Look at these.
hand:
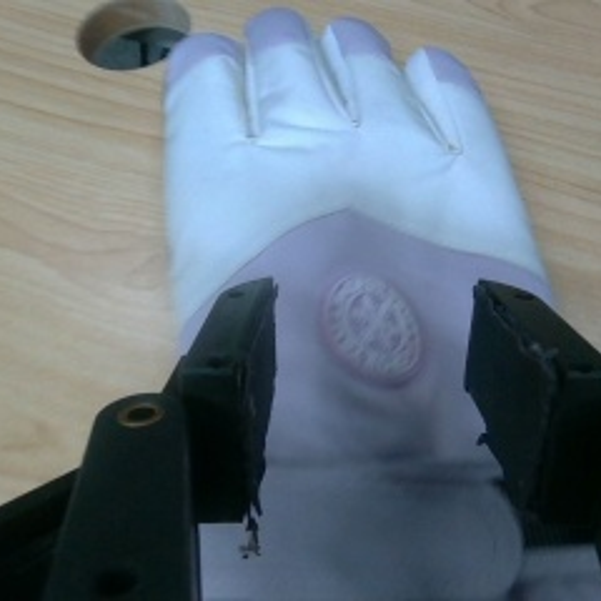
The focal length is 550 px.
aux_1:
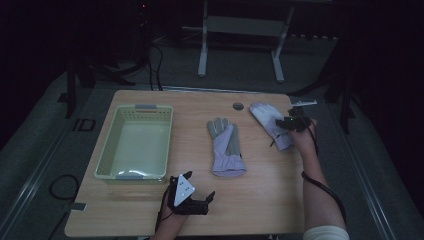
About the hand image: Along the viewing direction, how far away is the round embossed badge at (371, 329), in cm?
11.1 cm.
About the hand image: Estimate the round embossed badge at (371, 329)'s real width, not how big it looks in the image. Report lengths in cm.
2.0 cm.
